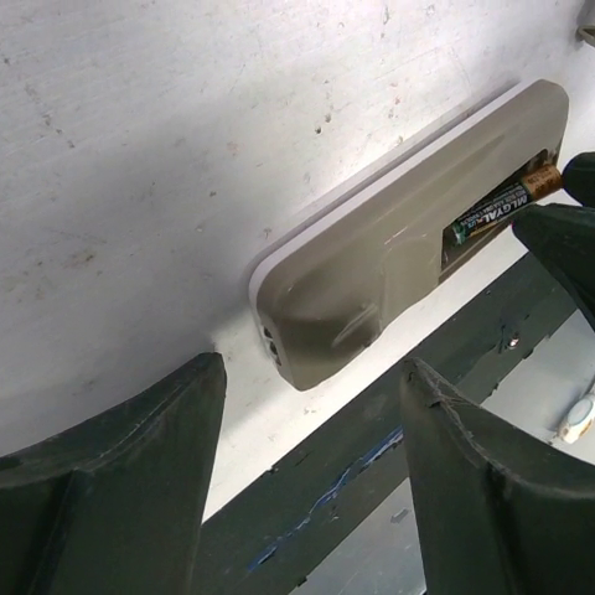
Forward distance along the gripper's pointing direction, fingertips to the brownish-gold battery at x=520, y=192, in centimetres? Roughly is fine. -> 6
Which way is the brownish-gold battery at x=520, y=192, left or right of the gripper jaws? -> right
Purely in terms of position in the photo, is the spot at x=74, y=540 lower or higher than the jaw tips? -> lower
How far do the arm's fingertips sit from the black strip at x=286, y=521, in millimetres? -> 127
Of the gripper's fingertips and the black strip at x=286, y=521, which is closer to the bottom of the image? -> the black strip at x=286, y=521
